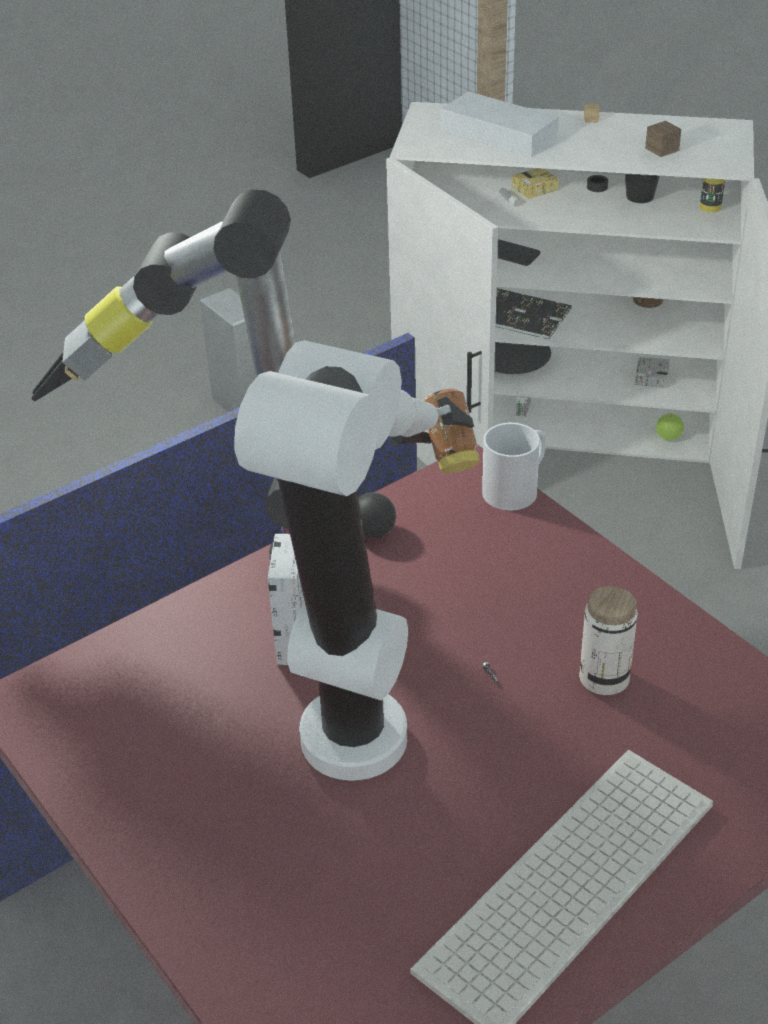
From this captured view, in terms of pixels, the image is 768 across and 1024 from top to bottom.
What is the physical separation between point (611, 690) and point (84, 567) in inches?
33.62

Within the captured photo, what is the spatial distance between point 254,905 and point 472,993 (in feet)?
0.953

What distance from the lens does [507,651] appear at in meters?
2.071

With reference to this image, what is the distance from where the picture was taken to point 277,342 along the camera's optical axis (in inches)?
76.03

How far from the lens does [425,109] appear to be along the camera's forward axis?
3.280 metres

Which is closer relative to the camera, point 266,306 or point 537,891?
point 537,891

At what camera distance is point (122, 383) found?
3.791 meters

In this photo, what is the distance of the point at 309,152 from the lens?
4.583m

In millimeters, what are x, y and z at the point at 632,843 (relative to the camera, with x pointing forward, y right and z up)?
(1790, 307, -409)

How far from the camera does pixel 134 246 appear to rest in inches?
170.78

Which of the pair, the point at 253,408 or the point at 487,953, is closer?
the point at 253,408

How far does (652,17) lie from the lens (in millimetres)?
5580

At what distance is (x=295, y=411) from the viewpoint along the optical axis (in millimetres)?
1495

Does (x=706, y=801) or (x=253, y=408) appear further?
(x=706, y=801)

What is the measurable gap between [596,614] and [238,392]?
1.834 metres

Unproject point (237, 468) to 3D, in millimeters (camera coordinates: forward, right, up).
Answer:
(2385, -241, 72)

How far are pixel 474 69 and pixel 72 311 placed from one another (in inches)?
55.18
